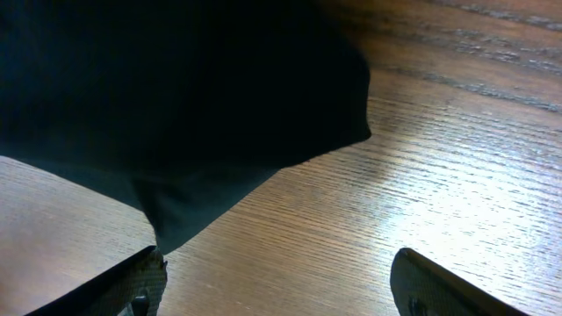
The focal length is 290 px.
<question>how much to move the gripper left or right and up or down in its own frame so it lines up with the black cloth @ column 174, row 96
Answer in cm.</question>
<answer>Move 4.2 centimetres to the left and 4.6 centimetres up.</answer>
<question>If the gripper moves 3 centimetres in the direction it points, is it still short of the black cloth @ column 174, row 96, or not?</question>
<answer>Yes.</answer>
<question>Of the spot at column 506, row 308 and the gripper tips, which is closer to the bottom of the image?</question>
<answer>The spot at column 506, row 308 is nearer the bottom of the image than the gripper tips.</answer>
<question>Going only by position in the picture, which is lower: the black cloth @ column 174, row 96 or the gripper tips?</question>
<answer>In the picture, the gripper tips appear lower than the black cloth @ column 174, row 96.</answer>
